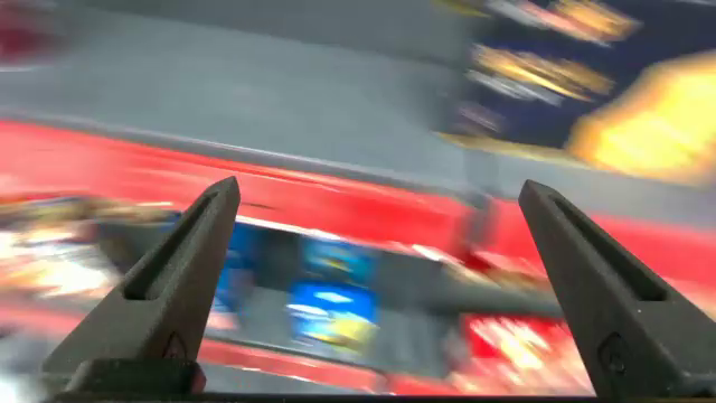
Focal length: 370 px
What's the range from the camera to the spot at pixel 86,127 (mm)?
223
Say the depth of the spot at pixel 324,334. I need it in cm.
50.0
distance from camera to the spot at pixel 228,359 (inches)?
21.5
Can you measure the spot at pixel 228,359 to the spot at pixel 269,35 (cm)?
46.1
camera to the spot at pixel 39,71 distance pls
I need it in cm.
25.2
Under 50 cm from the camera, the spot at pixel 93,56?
yes
